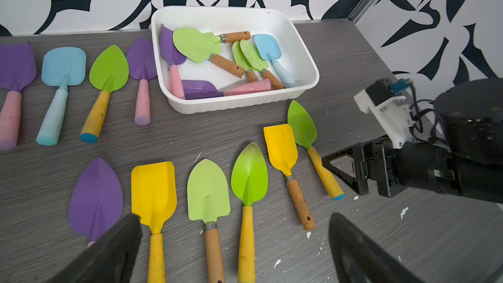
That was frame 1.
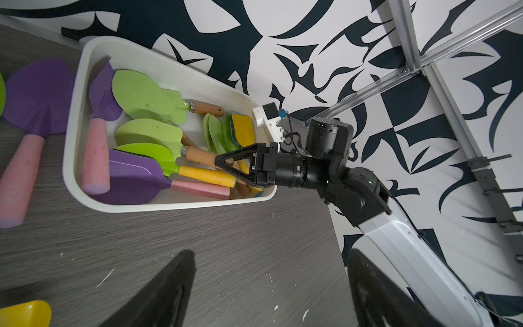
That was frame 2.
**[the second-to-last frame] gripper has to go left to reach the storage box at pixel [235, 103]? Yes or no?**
No.

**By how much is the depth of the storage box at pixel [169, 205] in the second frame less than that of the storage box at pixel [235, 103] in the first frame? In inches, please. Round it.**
5 in.

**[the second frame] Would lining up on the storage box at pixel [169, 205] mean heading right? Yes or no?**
No.

